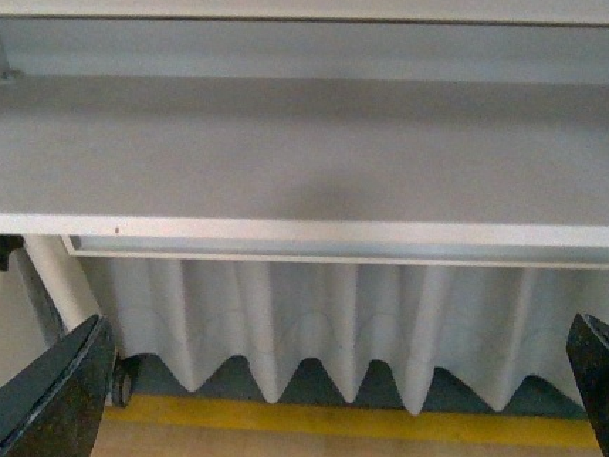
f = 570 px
Range to the spot at pixel (23, 376) (cm)? Reply in plain English. The spot at pixel (23, 376) appears at a camera distance of 8.1 cm.
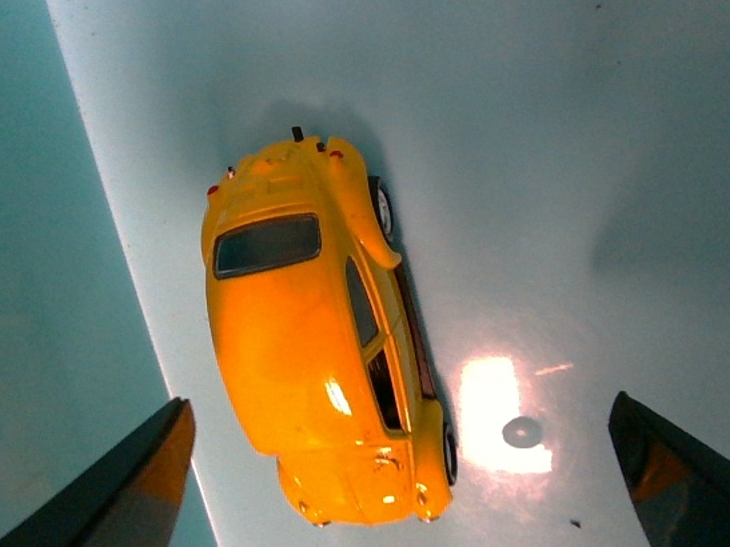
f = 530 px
Range to the spot at pixel (565, 339) (cm)? Reply in plain English. The spot at pixel (565, 339) appears at a camera distance of 14.0 cm.
